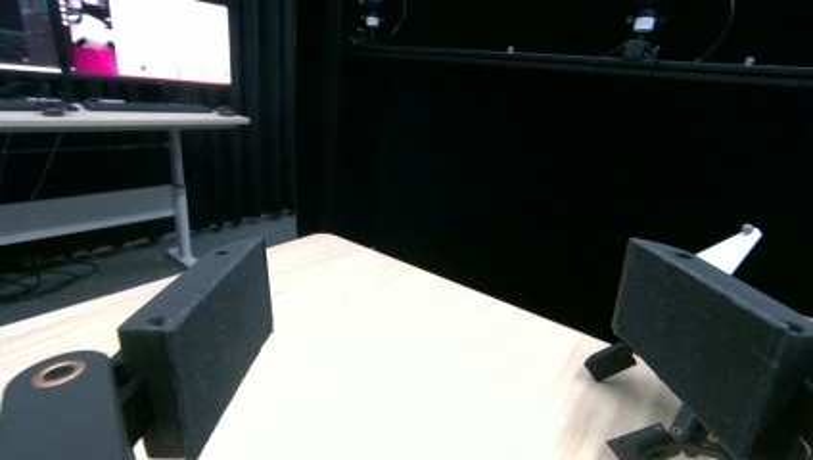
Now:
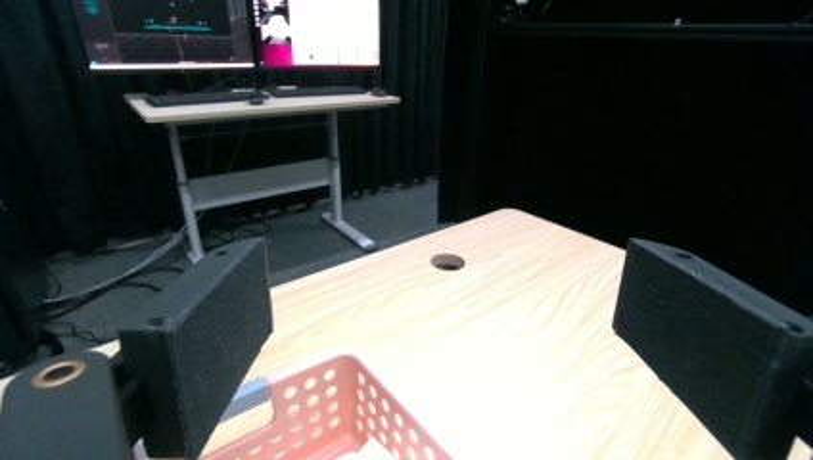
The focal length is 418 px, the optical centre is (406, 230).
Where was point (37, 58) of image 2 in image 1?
out of view
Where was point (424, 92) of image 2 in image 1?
[291, 118]
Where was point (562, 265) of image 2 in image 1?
[361, 298]
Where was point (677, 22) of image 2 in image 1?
[510, 50]
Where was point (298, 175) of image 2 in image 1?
[131, 204]
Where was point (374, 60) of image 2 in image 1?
[225, 78]
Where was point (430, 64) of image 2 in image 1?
[296, 88]
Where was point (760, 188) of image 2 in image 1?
[590, 209]
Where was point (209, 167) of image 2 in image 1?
[3, 194]
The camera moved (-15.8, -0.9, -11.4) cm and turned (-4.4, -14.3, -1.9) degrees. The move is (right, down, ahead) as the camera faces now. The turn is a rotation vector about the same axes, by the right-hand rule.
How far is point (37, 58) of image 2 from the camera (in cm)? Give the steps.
Same point in image 1: out of view, so can't triangulate
Depth ~ 161.5 cm
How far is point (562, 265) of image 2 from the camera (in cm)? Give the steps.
Same point in image 1: (361, 298)
Lens distortion: small
With the camera's turn undone = (361, 298) rotated by (4.4, 14.3, 1.9) degrees = (464, 266)
Shift in x = 464 - 562 = -98 px
Pixels from centre = 464 - 406 = 58 px
Depth = (focal length * move right - pixels from centre * move ahead) / shift = (418 * (-15.8) - 58 * (-11.4)) / (-98) = (-6604.4 - (-661.2)) / (-98) = -5943.2 / (-98) = 60.6 cm
